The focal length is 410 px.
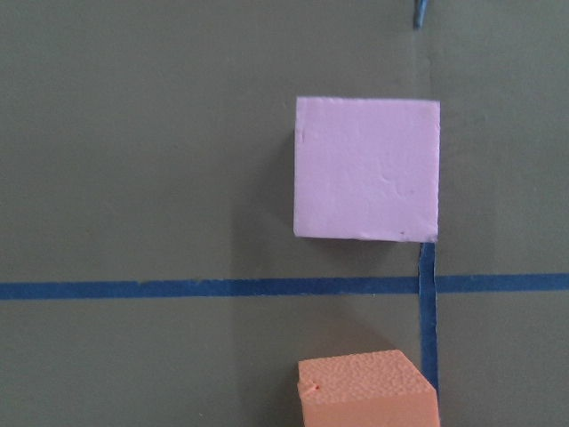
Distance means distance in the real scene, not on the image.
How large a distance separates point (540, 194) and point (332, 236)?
0.14 metres

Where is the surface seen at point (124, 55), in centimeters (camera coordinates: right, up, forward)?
(-9.2, 9.2, 23.7)

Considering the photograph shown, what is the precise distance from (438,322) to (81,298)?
20.5 cm

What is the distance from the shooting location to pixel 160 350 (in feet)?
0.78

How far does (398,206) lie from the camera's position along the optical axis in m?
0.18

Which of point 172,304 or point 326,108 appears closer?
point 326,108

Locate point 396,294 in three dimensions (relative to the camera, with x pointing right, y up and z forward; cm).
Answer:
(6.3, -4.4, 23.5)

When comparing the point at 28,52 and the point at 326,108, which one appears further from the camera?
the point at 28,52

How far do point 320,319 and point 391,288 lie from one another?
0.145ft

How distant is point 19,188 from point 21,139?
0.093 feet

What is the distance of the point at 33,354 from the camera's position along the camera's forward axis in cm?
23.7

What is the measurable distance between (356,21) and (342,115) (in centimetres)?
9.2

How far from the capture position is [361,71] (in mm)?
236

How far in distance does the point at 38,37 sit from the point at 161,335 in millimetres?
185

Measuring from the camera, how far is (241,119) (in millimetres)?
236

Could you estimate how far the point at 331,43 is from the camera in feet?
0.77

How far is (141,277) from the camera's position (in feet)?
0.78

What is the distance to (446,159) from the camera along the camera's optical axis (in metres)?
0.24

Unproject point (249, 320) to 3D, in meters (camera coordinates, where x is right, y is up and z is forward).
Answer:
(-0.020, -0.060, 0.236)

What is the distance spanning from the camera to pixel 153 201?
9.32 inches
